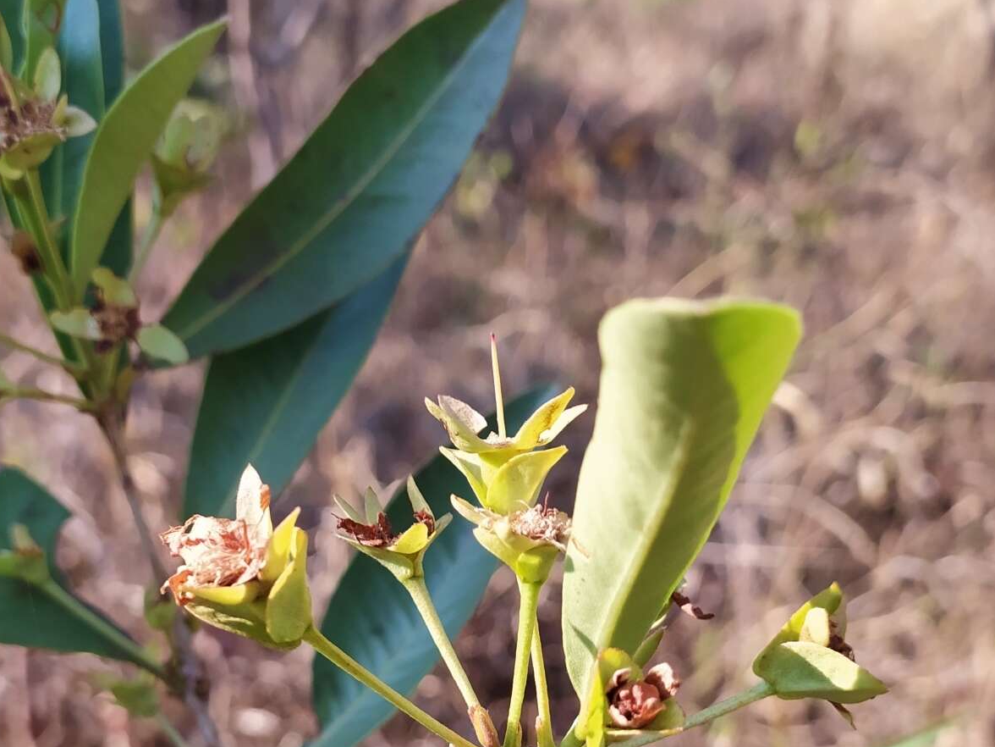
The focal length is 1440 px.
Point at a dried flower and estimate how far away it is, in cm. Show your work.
Position in the image: (245, 569)
Endpoints: (206, 514), (294, 644)
Size in the image = √((294 - 206)² + (644 - 514)²) = 157 px
Real size ≈ 2.3 cm
Distance from the camera = focal length · real size / size in the image = 1440 · 2.3 / 157 = 21.1 cm
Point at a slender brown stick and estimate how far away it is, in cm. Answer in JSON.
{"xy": [200, 705], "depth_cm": 34.4}
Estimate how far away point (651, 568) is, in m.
0.214
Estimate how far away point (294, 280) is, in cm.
37.2
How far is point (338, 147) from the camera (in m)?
0.374
